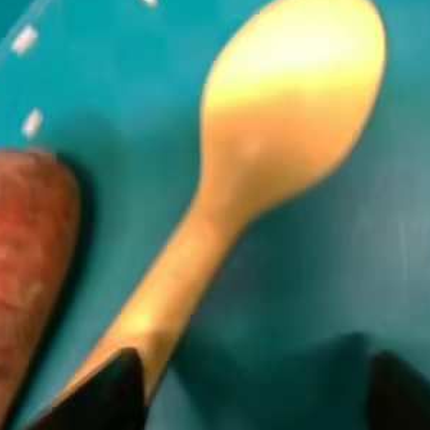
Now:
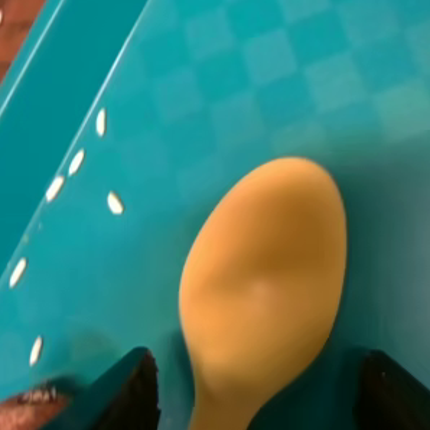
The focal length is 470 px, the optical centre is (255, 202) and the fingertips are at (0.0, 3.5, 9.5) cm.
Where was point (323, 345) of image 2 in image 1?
[331, 172]
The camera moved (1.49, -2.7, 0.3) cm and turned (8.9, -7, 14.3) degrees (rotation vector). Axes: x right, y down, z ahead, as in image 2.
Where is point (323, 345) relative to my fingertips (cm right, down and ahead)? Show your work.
Match in image 1: (331, 172)
Lens distortion: small
Corrected for the turn = (331, 172) rotated by (-8.9, 7, -14.3) degrees = (390, 219)
Parallax in y = 219 − 345 = -126 px
Pixels from centre = 219 − 202 = 17 px
Depth = (focal length × move down − pixels from centre × move ahead) ÷ parallax = (470 × (-2.7) − 17 × 0.3) ÷ (-126) = (-1269 − 5.1) ÷ (-126) = -1274.1 ÷ (-126) = 10.1 cm
Right of the camera = (x − centre x) × depth ÷ focal length = (323 − 255) × 10.1 ÷ 470 = 1.5 cm
Down from the camera = (y − centre y) × depth ÷ focal length = (345 − 202) × 10.1 ÷ 470 = 3.1 cm
Offset = (right, down, depth) − fingertips = (1.5, 3.1, 10.1) − (0.0, 3.5, 9.5) = (1.5, -0.4, 0.6) cm
Between the fingers? maybe
